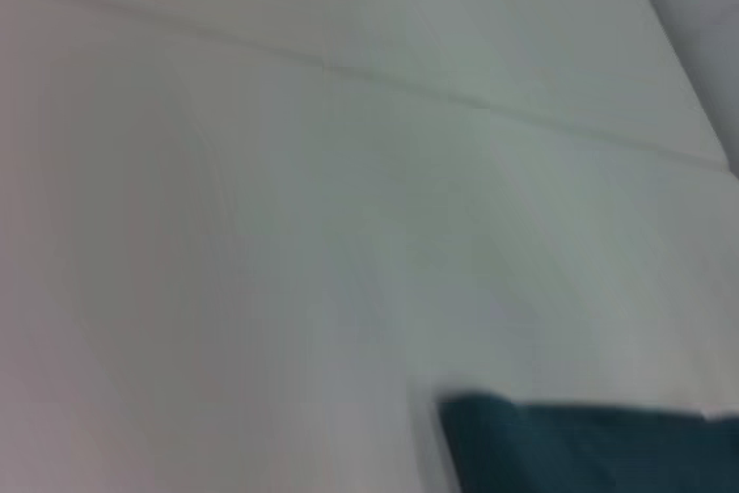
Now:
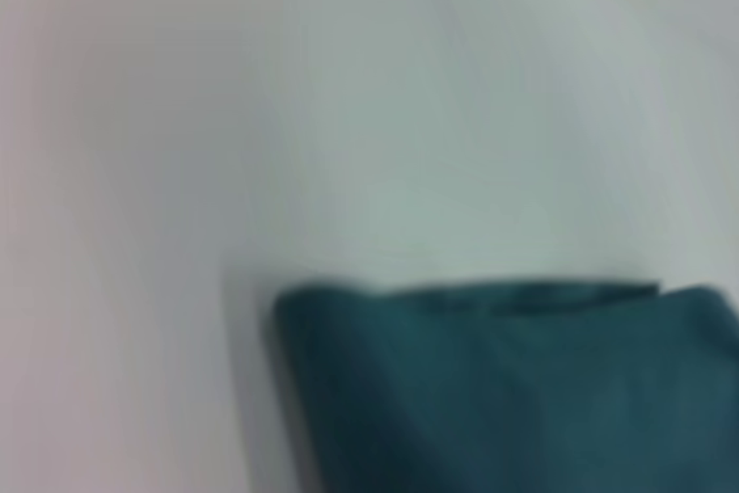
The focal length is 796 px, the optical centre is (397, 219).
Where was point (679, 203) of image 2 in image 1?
[625, 303]
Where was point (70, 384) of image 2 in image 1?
out of view
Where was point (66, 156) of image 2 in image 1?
[72, 389]
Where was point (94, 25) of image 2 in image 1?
[89, 262]
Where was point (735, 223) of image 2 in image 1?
[681, 311]
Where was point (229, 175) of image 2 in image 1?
[211, 372]
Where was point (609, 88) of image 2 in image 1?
[553, 204]
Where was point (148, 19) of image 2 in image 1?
[134, 244]
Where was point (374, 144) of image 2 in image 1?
[337, 312]
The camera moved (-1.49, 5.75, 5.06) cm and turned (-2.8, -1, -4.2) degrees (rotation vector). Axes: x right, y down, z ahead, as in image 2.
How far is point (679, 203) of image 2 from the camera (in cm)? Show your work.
Same point in image 1: (625, 303)
Lens distortion: small
Corrected for the turn = (625, 303) rotated by (2.8, 1, 4.2) degrees = (634, 281)
Parallax in y = 281 - 203 = 78 px
Pixels from centre = 281 - 219 = 62 px
Depth = (focal length × move down - pixels from centre × move ahead) / parallax = (796 × 5.75 - 62 × 5.06) / 78 = (4577 - 313.72) / 78 = 4263.28 / 78 = 54.7 cm
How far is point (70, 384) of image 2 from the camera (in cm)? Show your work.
Same point in image 1: out of view, so can't triangulate
Depth by eye ≈ 21.9 cm
